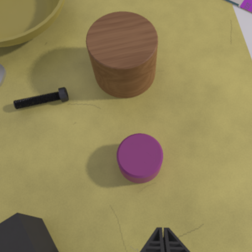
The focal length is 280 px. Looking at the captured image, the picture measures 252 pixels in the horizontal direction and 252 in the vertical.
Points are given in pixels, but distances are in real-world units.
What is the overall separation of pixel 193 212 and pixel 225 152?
55 millimetres

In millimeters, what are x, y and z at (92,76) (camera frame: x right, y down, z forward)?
(-30, -44, 253)

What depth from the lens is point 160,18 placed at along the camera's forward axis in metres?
0.276

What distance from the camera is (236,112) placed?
232mm

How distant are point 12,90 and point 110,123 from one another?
0.092 meters

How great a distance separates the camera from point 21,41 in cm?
24.4

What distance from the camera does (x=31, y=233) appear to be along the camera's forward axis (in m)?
0.168

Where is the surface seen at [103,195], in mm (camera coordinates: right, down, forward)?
(-17, 52, 212)

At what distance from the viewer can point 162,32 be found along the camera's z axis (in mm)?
269

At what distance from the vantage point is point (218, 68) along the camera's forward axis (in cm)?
25.0

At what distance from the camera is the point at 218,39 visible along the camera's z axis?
0.862 ft

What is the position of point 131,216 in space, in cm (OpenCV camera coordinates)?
(0.4, 6.7, 20.5)

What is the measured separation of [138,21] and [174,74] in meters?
0.059

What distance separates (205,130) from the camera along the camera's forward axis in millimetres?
227

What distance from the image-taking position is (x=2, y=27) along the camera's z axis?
274 millimetres
